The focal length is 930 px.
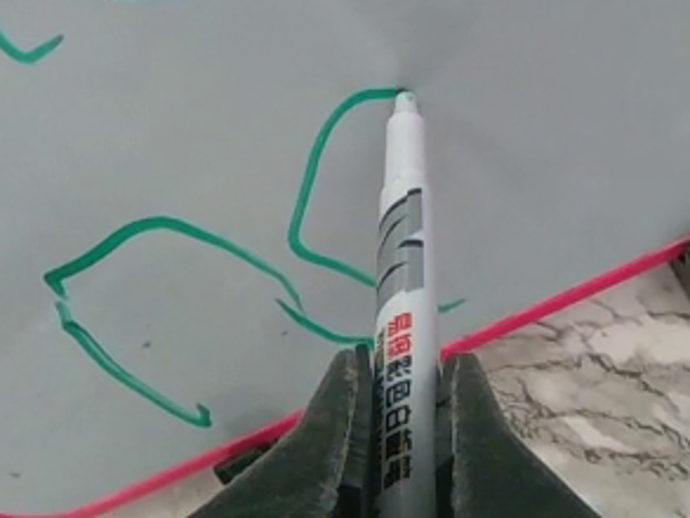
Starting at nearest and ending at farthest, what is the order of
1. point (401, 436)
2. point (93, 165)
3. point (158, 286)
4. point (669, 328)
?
point (401, 436) < point (93, 165) < point (158, 286) < point (669, 328)

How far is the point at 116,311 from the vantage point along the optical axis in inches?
8.81

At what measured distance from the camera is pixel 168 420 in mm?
258

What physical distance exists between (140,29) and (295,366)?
11.0cm

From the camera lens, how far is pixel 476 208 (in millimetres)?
224

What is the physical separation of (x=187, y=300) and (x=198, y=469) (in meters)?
0.074

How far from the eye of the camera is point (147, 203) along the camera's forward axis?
0.202 metres

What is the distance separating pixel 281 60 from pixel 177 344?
0.282ft

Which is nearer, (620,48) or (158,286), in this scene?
(620,48)

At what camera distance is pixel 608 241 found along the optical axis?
24.4 centimetres

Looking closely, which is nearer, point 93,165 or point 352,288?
point 93,165

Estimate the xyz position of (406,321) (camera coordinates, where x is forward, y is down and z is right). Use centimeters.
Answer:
(14.5, 1.0, 1.0)

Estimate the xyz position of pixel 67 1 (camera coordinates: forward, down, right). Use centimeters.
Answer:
(16.6, -4.5, -4.8)

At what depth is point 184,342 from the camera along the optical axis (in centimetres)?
23.7

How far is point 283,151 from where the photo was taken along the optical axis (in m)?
0.199

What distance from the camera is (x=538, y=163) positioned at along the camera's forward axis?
8.56 inches

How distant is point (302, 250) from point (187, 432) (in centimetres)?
7.3

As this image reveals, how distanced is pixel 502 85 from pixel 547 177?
0.108 feet

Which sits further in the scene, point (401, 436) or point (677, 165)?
point (677, 165)

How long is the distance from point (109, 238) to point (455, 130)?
0.259 ft

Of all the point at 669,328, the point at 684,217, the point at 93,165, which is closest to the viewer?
the point at 93,165

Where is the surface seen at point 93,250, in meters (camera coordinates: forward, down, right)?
(0.208, -0.002, -0.054)

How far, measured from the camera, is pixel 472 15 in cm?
18.4
